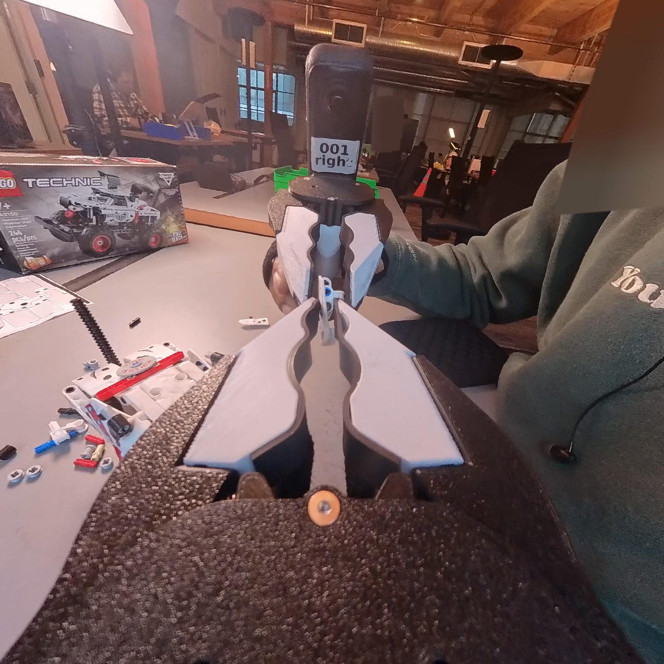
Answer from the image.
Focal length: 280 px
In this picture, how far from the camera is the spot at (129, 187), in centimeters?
46.6 cm.
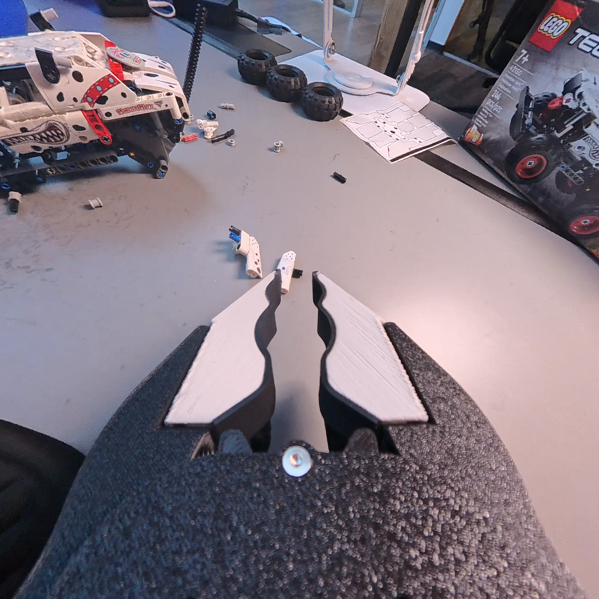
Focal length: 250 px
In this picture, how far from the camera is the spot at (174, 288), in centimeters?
18.8 cm.
